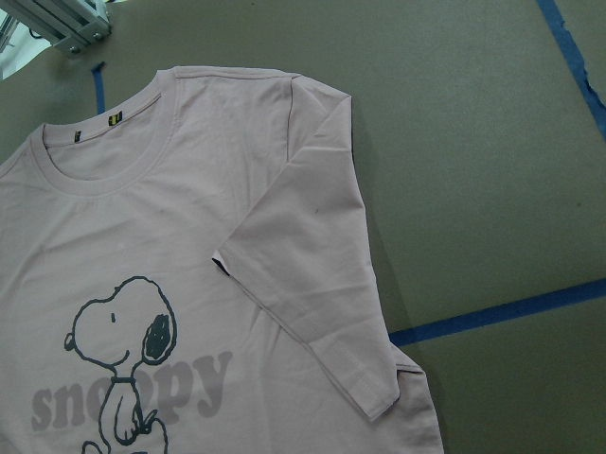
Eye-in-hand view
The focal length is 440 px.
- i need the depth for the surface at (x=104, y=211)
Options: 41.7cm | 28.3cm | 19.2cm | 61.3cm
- 41.7cm
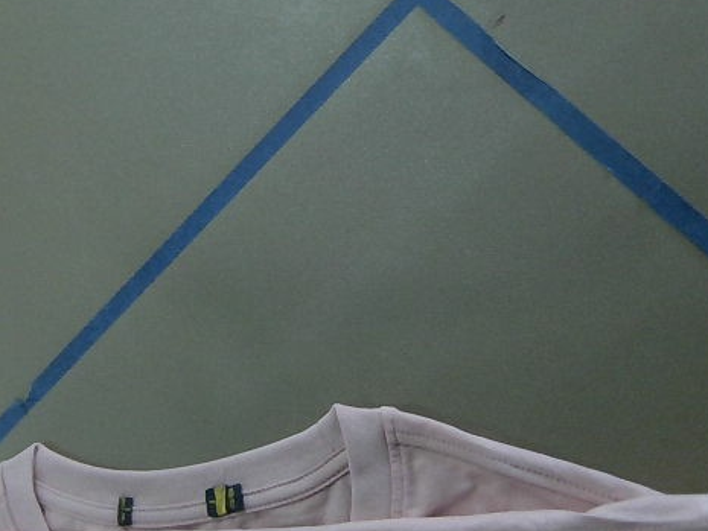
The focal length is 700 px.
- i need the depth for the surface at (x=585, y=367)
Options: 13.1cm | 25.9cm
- 25.9cm
